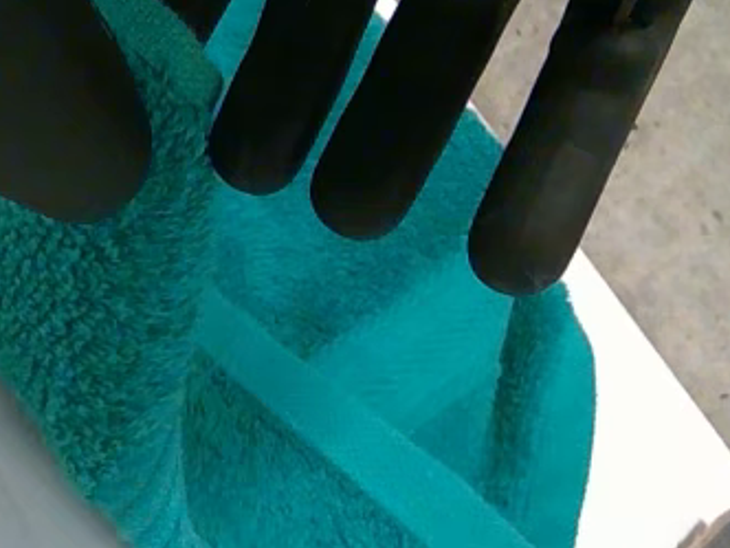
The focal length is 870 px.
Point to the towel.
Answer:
(324, 489)

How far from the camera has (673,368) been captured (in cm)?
63.9

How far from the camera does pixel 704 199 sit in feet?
2.01

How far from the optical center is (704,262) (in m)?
0.62

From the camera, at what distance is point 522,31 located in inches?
25.27

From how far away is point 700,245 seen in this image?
24.41 inches

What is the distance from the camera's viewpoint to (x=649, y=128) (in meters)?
0.62

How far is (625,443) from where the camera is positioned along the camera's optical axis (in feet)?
1.48

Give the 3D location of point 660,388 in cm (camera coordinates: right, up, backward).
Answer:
(18.8, -7.3, -58.6)

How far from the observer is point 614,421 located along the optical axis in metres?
0.46
